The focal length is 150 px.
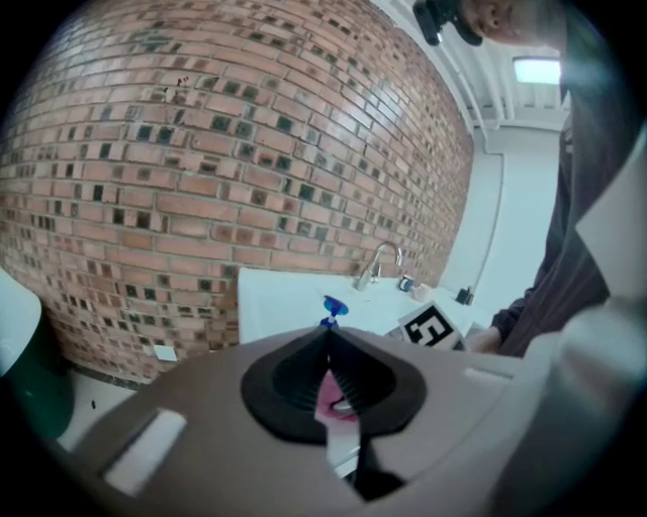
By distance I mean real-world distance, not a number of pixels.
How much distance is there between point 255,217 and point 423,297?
90.4 centimetres

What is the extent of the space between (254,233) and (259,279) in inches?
5.81

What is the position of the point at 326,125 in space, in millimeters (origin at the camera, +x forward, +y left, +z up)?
(425, -3, 441)

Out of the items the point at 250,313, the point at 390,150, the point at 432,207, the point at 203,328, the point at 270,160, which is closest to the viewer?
the point at 250,313

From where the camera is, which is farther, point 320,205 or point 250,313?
point 320,205

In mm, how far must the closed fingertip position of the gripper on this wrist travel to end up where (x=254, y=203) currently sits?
433

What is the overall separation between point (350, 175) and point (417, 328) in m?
0.544

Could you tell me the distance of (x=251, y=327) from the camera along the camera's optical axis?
302 millimetres

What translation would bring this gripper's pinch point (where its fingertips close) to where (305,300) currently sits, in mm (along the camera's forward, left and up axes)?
(377, 71, -95)

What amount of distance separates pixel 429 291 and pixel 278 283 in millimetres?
791

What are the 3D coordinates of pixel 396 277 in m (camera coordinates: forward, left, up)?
(0.935, -0.468, -0.142)

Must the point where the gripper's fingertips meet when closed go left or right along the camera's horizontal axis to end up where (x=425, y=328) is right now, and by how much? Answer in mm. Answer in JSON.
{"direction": "right", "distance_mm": 113}

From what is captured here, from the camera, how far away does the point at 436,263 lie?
48.06 inches

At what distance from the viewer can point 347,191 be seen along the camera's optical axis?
0.553 metres

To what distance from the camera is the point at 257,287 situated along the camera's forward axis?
17.46 inches

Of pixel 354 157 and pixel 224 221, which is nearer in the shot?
pixel 224 221

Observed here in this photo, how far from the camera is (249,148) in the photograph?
355 millimetres

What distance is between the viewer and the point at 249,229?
0.438m

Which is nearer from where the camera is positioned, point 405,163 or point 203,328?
point 203,328

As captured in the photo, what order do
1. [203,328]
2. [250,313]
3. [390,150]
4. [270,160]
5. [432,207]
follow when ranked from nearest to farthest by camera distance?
1. [250,313]
2. [270,160]
3. [203,328]
4. [390,150]
5. [432,207]

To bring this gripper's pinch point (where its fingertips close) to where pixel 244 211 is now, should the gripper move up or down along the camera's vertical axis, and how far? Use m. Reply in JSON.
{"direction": "up", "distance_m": 0.184}

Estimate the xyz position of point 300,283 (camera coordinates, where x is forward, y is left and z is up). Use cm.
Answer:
(54.6, 8.9, -10.2)

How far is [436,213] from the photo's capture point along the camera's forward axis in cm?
95.0

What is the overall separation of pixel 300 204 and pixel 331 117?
1.087ft

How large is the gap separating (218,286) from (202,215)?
0.234m

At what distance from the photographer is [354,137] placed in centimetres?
48.6

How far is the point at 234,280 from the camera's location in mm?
465
